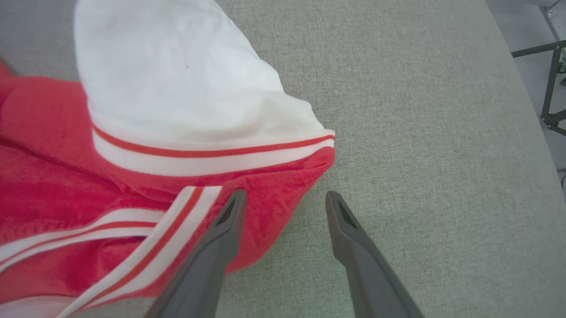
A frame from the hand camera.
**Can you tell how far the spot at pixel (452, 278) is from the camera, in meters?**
0.131 meters

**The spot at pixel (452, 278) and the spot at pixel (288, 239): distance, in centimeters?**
10.6 centimeters

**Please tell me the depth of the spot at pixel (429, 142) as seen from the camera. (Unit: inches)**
5.9 inches

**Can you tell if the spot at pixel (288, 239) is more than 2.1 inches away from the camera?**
Yes

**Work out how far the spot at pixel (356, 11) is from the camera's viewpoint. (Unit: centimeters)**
17.6 centimeters

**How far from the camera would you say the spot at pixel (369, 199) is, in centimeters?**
13.5 centimeters

